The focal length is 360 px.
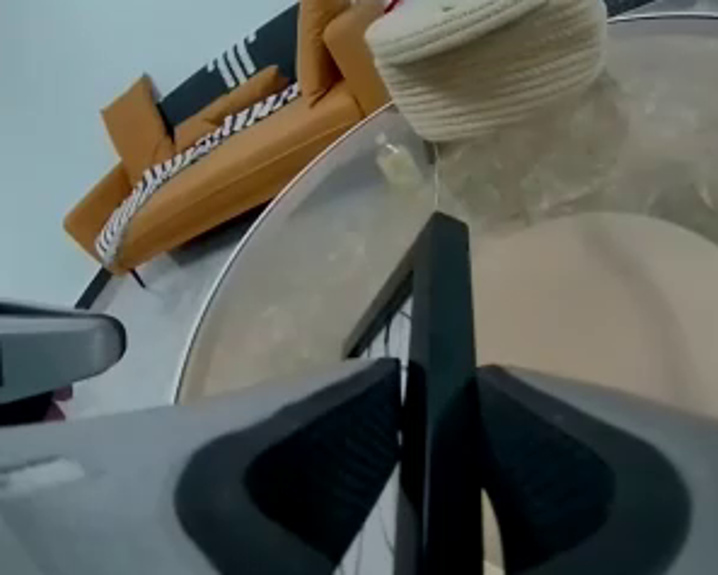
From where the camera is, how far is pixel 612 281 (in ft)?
1.329

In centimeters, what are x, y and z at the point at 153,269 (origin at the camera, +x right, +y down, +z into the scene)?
(-115.6, -5.6, 203.0)

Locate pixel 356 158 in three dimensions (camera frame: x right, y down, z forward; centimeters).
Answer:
(-0.6, -15.4, 42.6)

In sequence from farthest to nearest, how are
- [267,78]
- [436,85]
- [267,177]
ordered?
[267,78] → [267,177] → [436,85]

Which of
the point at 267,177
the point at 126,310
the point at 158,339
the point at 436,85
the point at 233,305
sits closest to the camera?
the point at 436,85

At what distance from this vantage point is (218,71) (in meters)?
1.492

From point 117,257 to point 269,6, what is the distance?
4.299 ft

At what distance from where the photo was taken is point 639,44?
0.249 meters

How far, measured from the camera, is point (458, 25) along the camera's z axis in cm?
18.3

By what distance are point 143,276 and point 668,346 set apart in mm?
2333

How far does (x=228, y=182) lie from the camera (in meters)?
1.199

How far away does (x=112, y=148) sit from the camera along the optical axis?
1918 mm

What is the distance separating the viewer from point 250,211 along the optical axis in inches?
65.46

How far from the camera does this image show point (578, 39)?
0.192 meters

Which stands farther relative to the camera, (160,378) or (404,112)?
(160,378)

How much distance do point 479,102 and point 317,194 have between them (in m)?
0.230

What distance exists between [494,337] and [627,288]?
0.600ft

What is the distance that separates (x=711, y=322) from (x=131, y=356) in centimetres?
195.9

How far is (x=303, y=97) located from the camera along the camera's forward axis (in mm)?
1058

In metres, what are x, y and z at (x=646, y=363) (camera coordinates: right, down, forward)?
(0.306, 0.103, 0.338)

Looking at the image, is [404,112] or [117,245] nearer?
[404,112]

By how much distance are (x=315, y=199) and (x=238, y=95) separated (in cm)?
120.0
